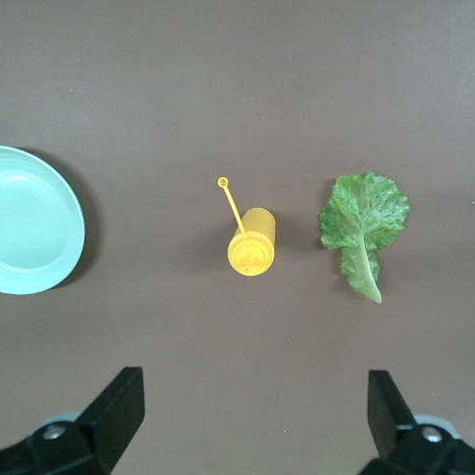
> Gripper needs to face the lettuce. What's the shift across and up/down? In m, please. A rough figure will do.
0.12 right; 0.04 up
> gripper pushed 0.2 metres where it points... still short of the lettuce? (yes/no)
yes
